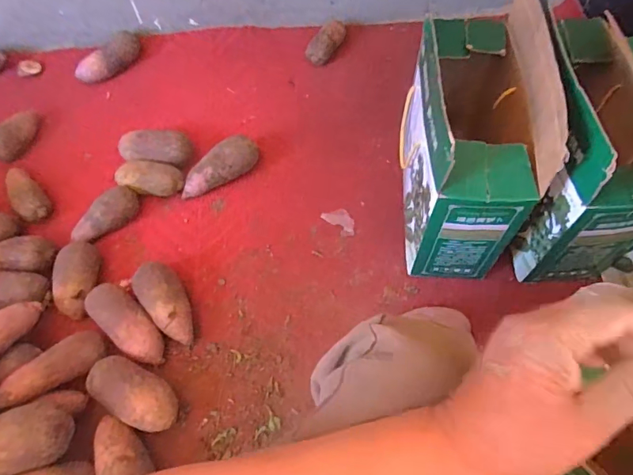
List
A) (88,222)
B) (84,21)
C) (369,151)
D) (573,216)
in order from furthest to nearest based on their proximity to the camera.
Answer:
(84,21)
(369,151)
(88,222)
(573,216)

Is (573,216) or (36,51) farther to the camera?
(36,51)

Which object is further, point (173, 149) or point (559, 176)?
point (173, 149)

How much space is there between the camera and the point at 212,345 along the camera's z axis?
0.771 m

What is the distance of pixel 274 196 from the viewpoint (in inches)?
35.58

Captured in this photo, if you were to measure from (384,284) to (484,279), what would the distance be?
0.177m

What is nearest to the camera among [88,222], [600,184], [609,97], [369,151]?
[600,184]

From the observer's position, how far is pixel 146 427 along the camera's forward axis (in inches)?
26.14

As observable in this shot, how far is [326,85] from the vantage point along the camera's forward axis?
1.031m

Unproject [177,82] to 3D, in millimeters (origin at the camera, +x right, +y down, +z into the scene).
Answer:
(-323, -360, 1043)

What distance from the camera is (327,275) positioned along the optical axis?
32.53 inches

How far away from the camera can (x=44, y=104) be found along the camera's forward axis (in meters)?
1.026

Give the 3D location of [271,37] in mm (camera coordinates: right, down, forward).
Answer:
(-109, -479, 1076)

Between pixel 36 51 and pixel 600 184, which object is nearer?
pixel 600 184

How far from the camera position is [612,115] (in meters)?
0.677

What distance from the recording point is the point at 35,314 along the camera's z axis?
735 millimetres

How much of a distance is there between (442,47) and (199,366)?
0.655 m

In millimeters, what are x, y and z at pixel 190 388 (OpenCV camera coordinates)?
(-207, 247, 736)

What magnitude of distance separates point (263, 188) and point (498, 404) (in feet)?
2.429

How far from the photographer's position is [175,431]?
0.698 meters

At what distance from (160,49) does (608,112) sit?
0.940 m

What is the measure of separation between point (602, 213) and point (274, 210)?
0.549 metres

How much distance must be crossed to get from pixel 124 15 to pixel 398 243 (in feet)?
2.670
